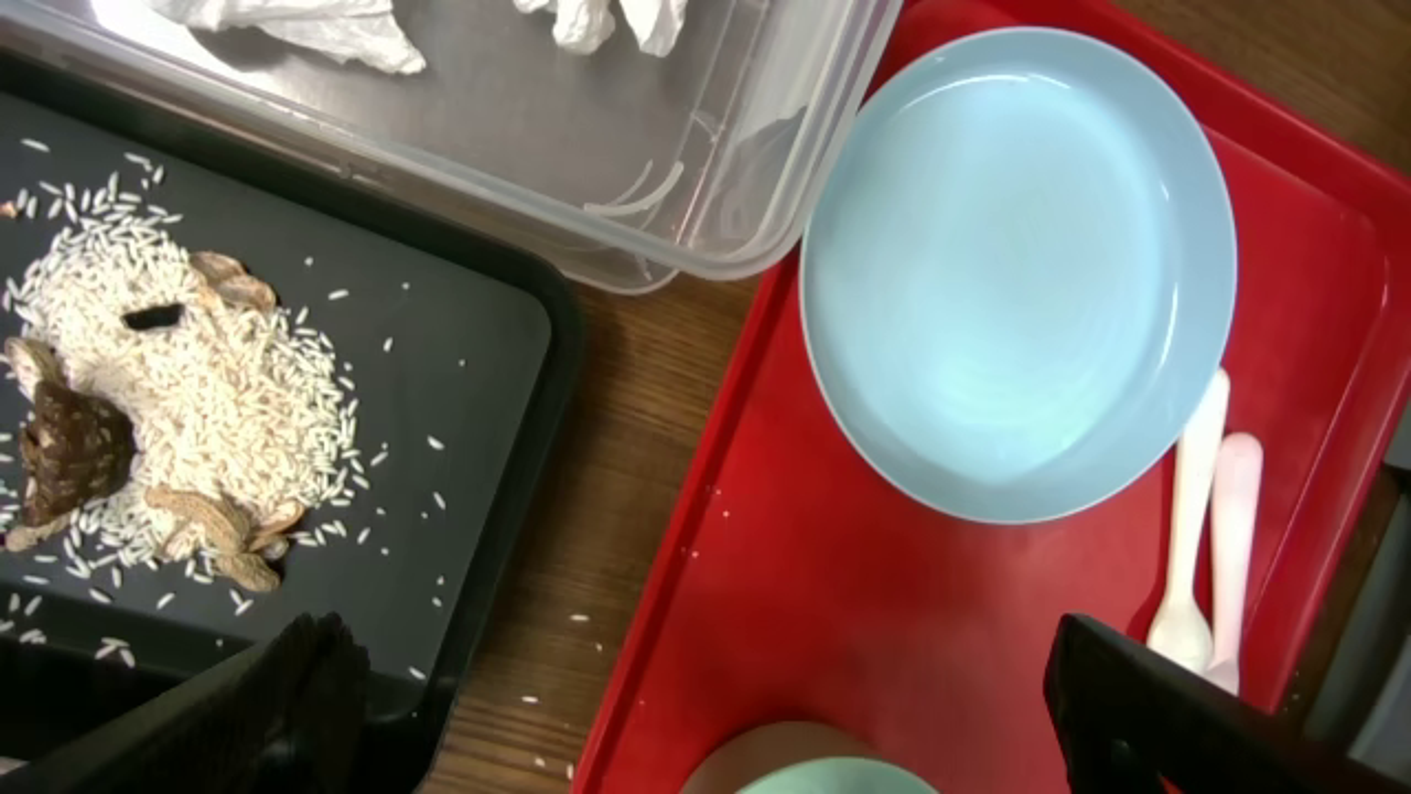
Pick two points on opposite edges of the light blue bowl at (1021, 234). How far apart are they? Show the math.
Actual span ~ 18.8 cm
Edge pixels: (910, 495), (1129, 57)
Apparent span = sqrt((1129 - 910)**2 + (495 - 57)**2) = 490 px
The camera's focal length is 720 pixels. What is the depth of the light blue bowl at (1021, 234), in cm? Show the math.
Distance from the camera = focal length * actual span / apparent span = 720 * 18.8 / 490 = 27.6 cm
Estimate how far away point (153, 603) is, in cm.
23.8
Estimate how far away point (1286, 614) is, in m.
0.33
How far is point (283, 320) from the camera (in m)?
0.23
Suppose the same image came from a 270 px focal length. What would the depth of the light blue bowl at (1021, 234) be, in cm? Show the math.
Distance from the camera = focal length * actual span / apparent span = 270 * 18.8 / 490 = 10.4 cm
